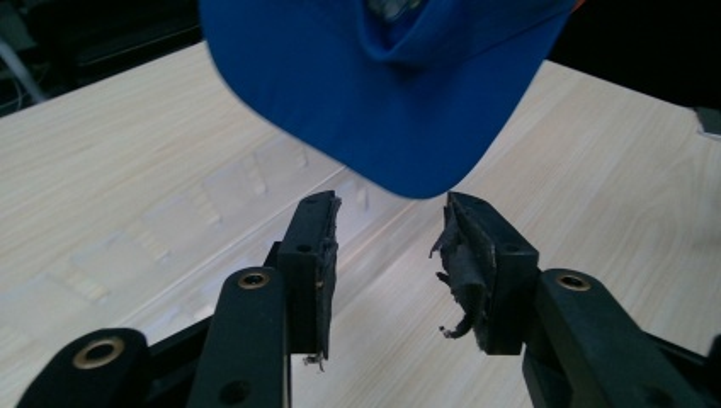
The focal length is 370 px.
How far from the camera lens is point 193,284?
25.4 centimetres

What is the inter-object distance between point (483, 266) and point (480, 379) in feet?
0.552

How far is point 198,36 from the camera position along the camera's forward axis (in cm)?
110.6

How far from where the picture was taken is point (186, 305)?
0.245 meters

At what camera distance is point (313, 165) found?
32.7 cm

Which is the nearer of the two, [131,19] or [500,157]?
[500,157]

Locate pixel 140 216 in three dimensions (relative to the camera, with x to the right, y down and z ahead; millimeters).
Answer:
(-179, 10, 298)

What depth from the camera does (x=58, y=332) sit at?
212mm

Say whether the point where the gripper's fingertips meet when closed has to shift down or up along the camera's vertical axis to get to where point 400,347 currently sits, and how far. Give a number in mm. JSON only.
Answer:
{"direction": "down", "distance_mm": 82}

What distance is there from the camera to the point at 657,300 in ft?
0.819

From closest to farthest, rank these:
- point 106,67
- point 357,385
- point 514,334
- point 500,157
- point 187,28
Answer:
1. point 514,334
2. point 357,385
3. point 500,157
4. point 106,67
5. point 187,28

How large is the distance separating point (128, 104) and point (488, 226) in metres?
0.439

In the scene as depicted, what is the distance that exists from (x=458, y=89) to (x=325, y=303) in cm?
9.9

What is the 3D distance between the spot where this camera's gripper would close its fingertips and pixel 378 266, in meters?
0.159

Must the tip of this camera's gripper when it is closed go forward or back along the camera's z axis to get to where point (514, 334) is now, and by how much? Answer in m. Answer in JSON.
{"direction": "back", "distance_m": 0.035}

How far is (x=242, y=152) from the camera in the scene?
1.144ft

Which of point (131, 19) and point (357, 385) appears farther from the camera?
point (131, 19)

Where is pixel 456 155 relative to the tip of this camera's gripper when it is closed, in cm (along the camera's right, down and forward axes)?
(2.9, -2.7, 3.6)

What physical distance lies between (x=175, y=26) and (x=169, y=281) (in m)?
1.088

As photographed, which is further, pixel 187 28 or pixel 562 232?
pixel 187 28

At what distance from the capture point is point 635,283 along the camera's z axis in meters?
0.258

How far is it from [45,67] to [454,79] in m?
1.910

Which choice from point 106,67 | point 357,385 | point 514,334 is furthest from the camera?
point 106,67

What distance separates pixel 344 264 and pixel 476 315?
0.191m

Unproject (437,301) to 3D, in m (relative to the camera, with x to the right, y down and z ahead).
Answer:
(0.052, 0.066, 0.250)

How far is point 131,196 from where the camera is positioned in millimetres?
312

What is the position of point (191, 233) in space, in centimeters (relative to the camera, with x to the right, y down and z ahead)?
(-11.3, 2.0, 24.5)
